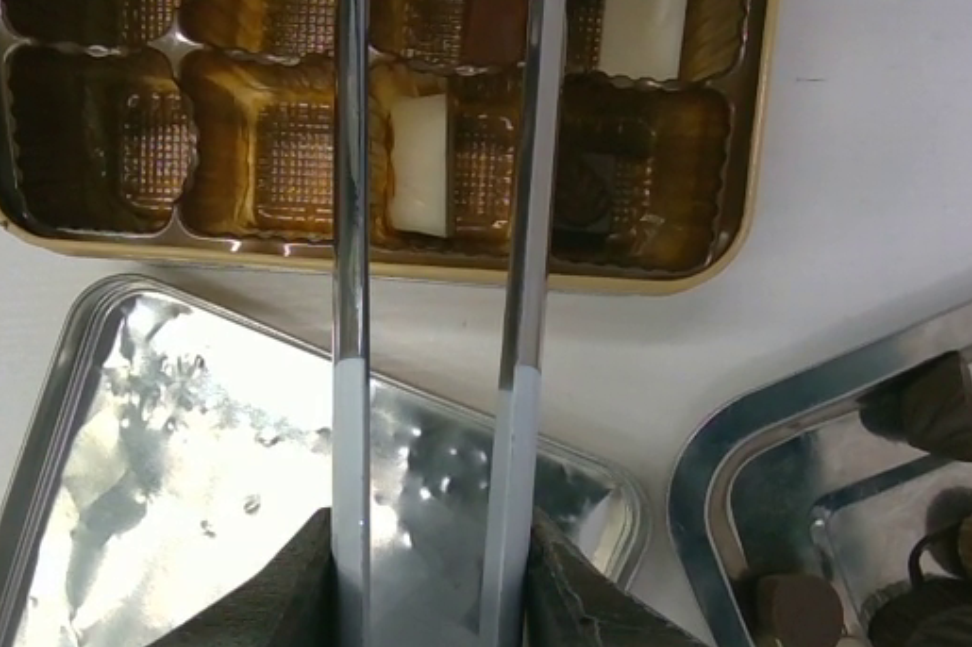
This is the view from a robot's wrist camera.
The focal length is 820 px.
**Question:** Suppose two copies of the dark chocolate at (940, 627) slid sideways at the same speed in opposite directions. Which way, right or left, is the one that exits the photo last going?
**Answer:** left

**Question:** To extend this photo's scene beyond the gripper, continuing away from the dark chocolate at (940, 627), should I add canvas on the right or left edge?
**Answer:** left

